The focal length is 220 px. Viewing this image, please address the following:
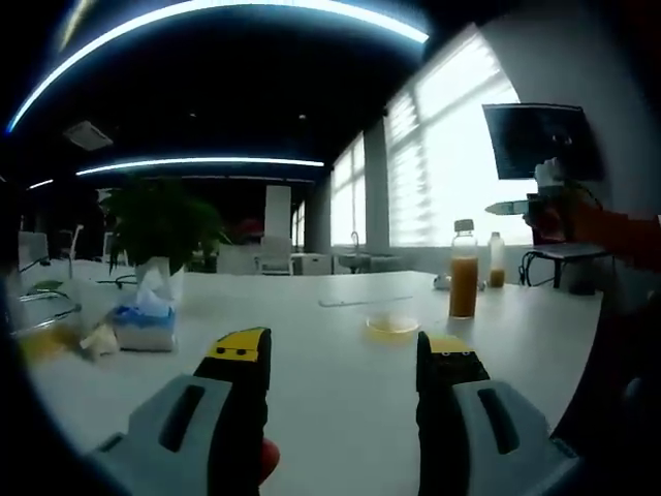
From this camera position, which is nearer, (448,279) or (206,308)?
(206,308)

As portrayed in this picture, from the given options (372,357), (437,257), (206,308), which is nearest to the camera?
(372,357)

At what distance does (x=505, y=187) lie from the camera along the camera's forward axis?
1.112m

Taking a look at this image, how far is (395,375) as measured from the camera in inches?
9.95

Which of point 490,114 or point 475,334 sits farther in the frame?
point 490,114

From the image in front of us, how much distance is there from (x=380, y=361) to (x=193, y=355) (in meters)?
0.302

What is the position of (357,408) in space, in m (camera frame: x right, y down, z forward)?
(0.022, 0.188, 0.186)

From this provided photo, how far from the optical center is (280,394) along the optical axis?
209 mm

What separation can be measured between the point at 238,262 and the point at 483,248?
2.592 metres

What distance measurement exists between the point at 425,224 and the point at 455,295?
5.340 feet

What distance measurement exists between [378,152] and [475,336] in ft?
9.360

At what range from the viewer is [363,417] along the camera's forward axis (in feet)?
0.552

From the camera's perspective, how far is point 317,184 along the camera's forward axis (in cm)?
529.5

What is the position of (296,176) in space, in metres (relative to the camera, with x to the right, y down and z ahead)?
(-0.949, -1.438, 4.885)

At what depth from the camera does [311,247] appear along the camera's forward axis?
17.918 feet

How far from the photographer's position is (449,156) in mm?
1606

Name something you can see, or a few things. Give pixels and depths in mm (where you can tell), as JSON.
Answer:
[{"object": "white table", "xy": [331, 403], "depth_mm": 196}, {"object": "tissue box", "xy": [145, 322]}, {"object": "culture medium bottle", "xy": [464, 281], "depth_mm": 420}, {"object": "Petri dish", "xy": [392, 328], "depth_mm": 408}, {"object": "potted plant", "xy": [155, 222], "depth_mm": 330}]

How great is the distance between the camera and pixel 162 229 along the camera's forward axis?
34.4 centimetres
